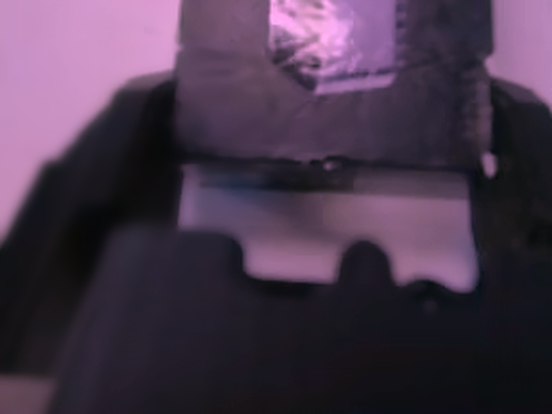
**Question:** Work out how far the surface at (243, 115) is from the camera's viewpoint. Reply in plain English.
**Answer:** The distance from the camera to the surface at (243, 115) comes out to 93 mm.

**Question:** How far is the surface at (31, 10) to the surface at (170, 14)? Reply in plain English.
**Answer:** The surface at (31, 10) and the surface at (170, 14) sit about 33 mm from each other.

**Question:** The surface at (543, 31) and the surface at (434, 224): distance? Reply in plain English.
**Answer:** The Euclidean distance from the surface at (543, 31) to the surface at (434, 224) measures 52 mm.

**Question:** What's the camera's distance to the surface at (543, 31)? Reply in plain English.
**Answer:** Measured from the camera, the surface at (543, 31) is 120 mm away.

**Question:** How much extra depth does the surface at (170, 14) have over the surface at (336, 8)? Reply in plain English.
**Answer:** Relative to the surface at (336, 8), the surface at (170, 14) is further back by 37 mm.

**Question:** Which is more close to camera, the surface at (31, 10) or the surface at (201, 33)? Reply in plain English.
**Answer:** Out of the surface at (31, 10) and the surface at (201, 33), closest to the camera is the surface at (201, 33).

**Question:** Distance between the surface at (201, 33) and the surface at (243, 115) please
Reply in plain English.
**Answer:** The direct distance between the surface at (201, 33) and the surface at (243, 115) works out to 17 mm.

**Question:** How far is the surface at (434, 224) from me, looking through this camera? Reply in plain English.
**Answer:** Looking through the camera, the surface at (434, 224) is about 113 mm away.

